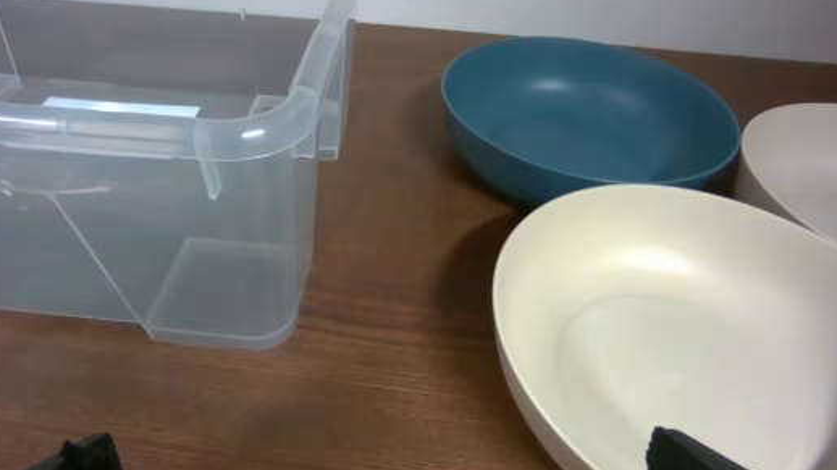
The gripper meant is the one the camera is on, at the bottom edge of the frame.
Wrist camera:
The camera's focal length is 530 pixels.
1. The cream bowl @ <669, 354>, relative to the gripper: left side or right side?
Easy: right.
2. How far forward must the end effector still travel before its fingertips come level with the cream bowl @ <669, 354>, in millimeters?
162 mm ahead.
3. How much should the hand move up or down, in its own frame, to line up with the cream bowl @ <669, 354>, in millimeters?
You'd move 83 mm down.
